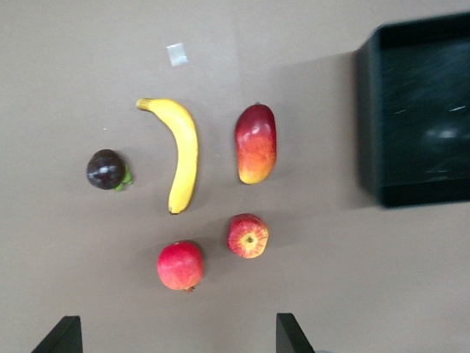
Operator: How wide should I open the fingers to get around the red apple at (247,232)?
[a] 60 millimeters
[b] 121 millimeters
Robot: a
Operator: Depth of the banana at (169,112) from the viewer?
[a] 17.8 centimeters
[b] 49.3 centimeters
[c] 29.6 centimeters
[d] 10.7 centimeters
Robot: b
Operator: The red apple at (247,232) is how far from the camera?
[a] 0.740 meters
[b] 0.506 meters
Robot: b
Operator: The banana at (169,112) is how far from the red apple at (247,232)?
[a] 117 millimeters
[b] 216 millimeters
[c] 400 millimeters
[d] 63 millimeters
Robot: b
